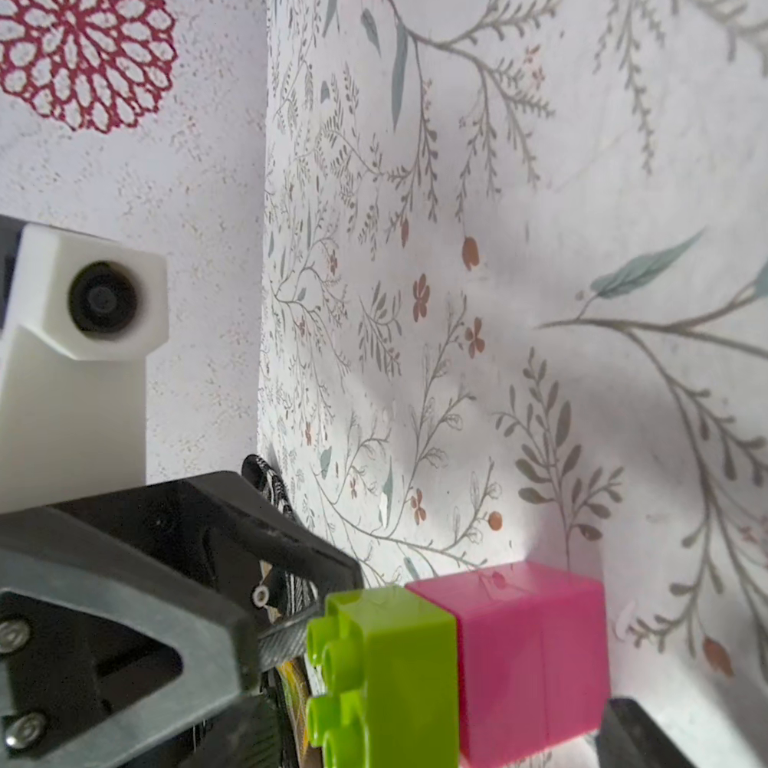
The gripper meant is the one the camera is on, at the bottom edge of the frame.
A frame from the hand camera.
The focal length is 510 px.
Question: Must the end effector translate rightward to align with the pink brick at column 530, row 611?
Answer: Yes.

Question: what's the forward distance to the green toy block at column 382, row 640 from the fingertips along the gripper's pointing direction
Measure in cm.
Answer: 0.9 cm.

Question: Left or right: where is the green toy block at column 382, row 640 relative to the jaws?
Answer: Left.

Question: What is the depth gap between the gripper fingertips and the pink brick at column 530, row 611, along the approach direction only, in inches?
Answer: 0.9 in.

